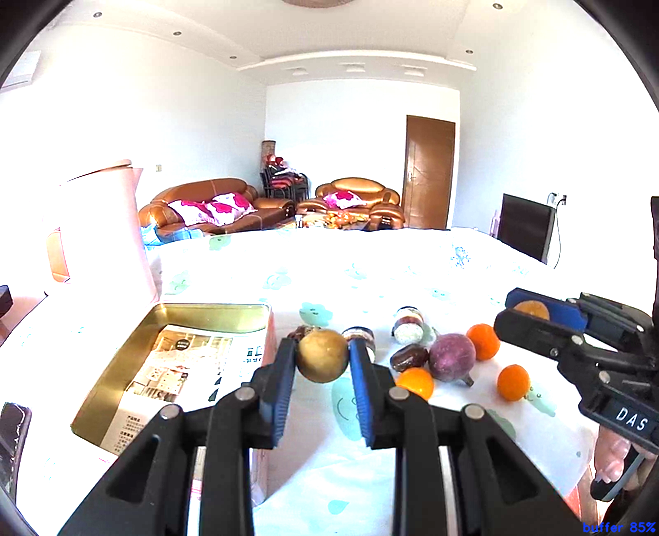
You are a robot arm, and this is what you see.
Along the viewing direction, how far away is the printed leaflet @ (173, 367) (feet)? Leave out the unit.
0.7
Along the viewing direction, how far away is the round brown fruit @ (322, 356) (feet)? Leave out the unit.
0.4
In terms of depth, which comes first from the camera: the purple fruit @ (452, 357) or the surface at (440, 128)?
purple fruit @ (452, 357)
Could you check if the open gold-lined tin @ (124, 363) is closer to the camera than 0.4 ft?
no
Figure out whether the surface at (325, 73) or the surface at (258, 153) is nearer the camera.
surface at (325, 73)
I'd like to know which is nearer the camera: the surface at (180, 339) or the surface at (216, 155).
surface at (180, 339)
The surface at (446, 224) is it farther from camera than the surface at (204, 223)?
yes
